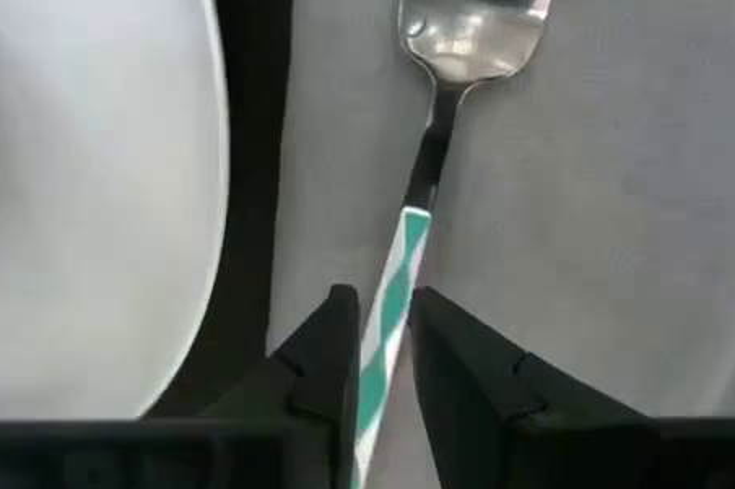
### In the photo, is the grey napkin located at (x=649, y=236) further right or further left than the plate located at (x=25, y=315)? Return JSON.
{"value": "right"}

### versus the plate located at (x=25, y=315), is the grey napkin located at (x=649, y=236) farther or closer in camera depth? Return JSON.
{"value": "closer"}

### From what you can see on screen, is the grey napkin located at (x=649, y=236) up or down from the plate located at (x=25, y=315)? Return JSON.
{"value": "up"}

